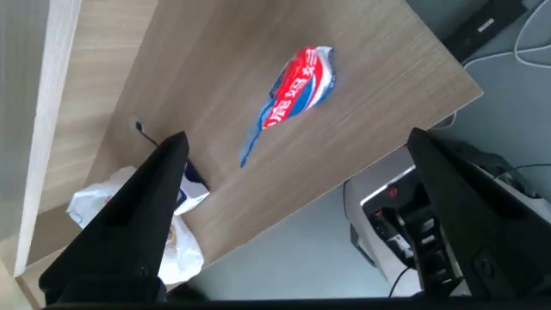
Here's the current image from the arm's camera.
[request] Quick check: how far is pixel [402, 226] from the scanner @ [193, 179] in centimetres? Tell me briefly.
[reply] It comes to 75.6cm.
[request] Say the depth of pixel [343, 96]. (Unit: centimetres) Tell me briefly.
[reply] The camera is 39.4cm from pixel [343, 96].
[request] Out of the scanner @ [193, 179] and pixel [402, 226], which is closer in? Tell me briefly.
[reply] the scanner @ [193, 179]
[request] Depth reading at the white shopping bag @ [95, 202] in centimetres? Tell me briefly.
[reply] Approximately 72.0cm.
